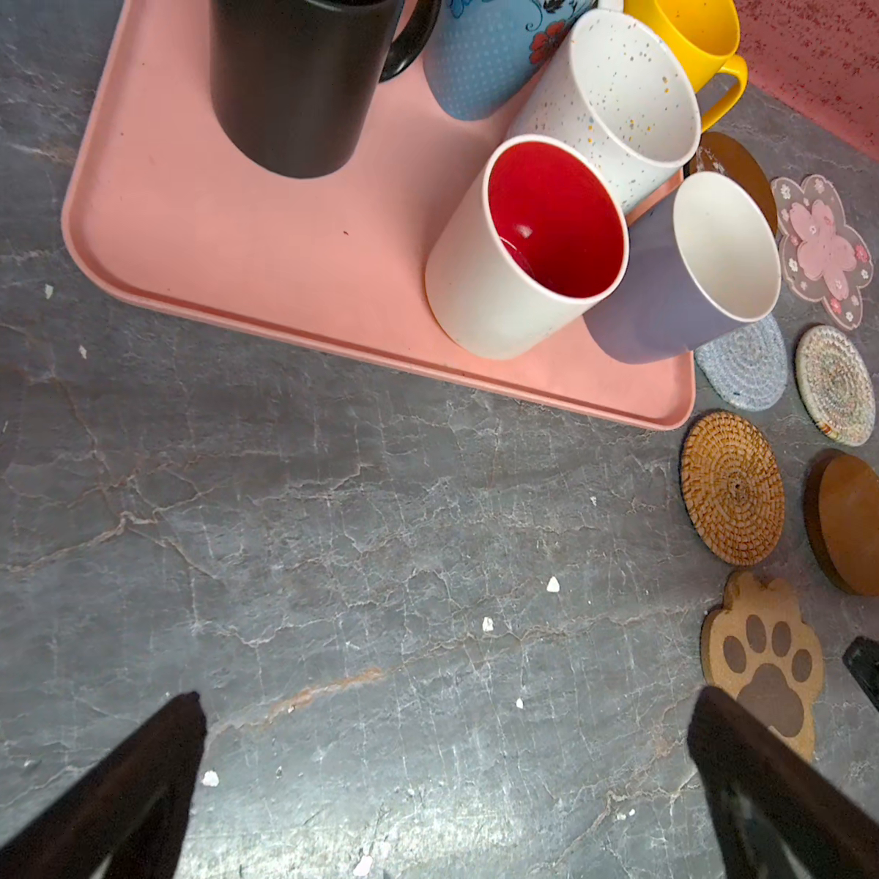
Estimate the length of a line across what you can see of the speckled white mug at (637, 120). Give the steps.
Real span ~ 9.3 cm
Endpoints: (549, 62), (691, 155)
Apparent span = sqrt((691 - 549)**2 + (155 - 62)**2) = 170 px
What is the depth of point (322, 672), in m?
0.236
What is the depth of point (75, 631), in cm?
20.2
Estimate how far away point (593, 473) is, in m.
0.325
